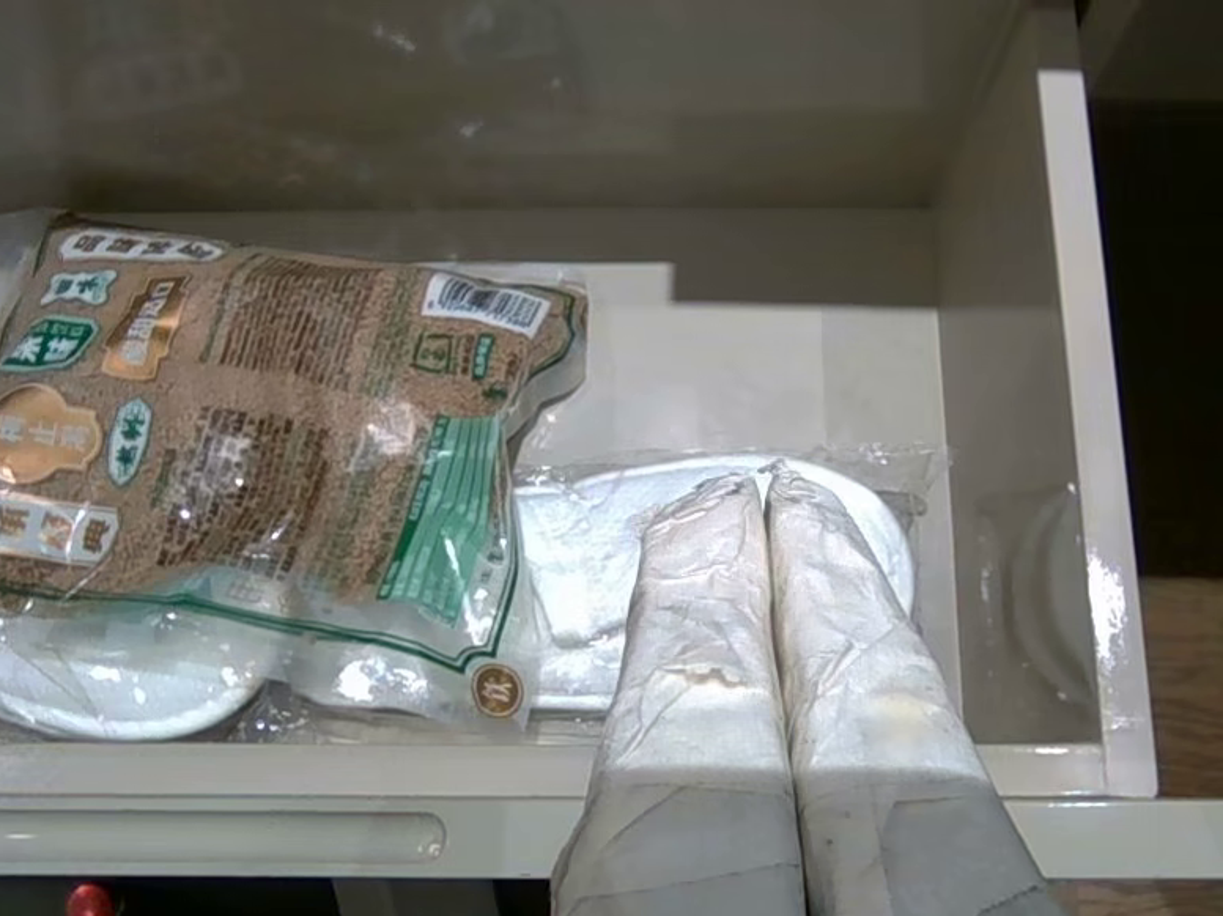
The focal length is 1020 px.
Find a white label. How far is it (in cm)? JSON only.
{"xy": [504, 309], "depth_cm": 44.5}
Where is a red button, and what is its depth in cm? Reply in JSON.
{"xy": [92, 907], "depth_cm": 56.3}
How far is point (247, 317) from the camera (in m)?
0.431
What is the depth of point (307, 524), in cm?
40.7
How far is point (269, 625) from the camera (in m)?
0.390
